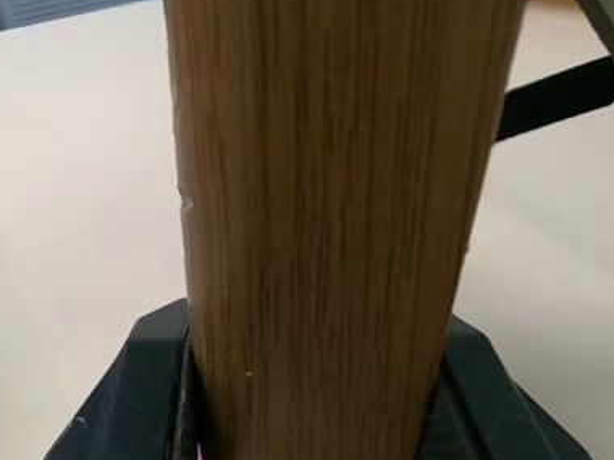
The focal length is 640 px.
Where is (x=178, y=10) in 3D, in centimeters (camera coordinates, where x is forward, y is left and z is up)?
(5.5, 1.1, 1.9)

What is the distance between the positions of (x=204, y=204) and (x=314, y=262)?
0.012m

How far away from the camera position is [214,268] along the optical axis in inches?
2.50

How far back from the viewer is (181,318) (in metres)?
0.078

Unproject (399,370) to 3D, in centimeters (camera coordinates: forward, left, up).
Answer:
(6.9, -1.0, -1.5)

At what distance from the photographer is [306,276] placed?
0.064 metres

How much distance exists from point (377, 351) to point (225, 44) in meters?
0.034

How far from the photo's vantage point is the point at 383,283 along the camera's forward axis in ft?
0.211

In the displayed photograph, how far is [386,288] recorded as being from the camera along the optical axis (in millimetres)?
65

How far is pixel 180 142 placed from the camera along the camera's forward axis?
0.060 meters

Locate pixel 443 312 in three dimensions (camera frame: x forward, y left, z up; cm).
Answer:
(6.6, -1.4, -0.8)

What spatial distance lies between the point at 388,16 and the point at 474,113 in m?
0.011

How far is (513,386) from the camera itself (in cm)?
6.9

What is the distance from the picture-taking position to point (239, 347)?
2.66 inches

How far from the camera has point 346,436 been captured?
0.074 m

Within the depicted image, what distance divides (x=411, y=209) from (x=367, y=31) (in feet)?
0.055
